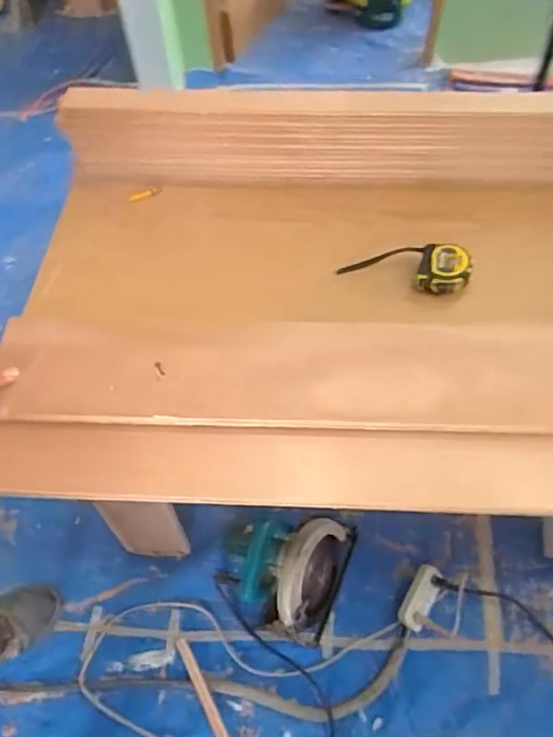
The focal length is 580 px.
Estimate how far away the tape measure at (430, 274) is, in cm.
81.3
